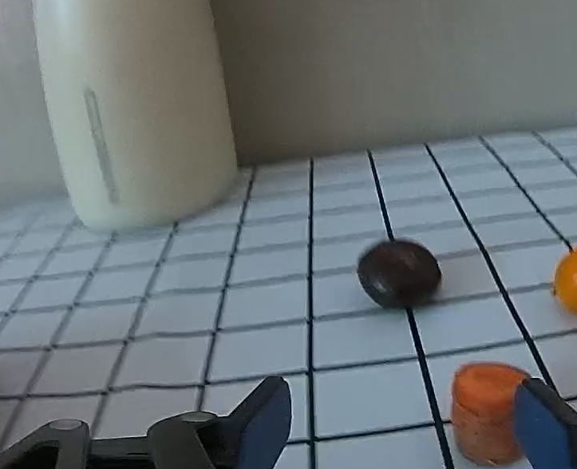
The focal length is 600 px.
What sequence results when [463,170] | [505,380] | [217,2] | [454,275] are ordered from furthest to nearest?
[217,2]
[463,170]
[454,275]
[505,380]

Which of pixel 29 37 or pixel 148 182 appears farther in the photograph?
pixel 29 37

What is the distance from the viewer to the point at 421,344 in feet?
0.821

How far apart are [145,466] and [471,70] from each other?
1.481 ft

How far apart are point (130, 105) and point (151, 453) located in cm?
31.6

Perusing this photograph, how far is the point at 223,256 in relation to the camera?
35.8cm

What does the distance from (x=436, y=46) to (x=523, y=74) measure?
0.081 m

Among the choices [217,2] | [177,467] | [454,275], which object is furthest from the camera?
[217,2]

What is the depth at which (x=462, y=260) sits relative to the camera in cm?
30.8

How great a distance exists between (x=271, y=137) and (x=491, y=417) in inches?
14.25

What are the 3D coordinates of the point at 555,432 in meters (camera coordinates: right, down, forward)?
(0.047, 0.036, 0.096)

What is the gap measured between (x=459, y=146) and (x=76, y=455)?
16.84 inches

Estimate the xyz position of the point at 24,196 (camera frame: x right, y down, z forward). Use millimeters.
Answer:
(-254, -36, 529)

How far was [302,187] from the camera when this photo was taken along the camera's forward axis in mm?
437

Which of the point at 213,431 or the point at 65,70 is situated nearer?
the point at 213,431

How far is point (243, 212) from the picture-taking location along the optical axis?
41.2 cm

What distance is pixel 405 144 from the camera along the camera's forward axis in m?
0.498

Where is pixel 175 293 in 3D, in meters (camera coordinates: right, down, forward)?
(-0.063, 0.032, 0.329)

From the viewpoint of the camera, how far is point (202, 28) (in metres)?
0.393

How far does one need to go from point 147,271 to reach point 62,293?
0.184 ft

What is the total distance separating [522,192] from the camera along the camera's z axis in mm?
371

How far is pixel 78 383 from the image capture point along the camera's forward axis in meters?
0.267

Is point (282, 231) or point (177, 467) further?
point (282, 231)
